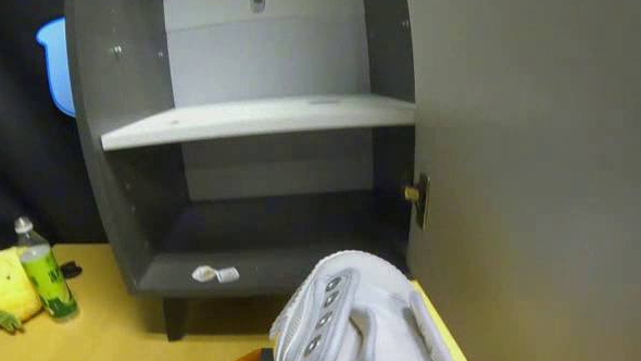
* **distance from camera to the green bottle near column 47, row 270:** 40.2cm
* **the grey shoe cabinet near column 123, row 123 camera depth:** 37.9cm
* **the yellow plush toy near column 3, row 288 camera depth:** 37.2cm
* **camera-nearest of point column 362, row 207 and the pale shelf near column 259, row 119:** the pale shelf near column 259, row 119
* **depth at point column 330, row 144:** 62.9cm
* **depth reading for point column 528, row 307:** 19.3cm
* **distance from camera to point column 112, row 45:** 34.5cm
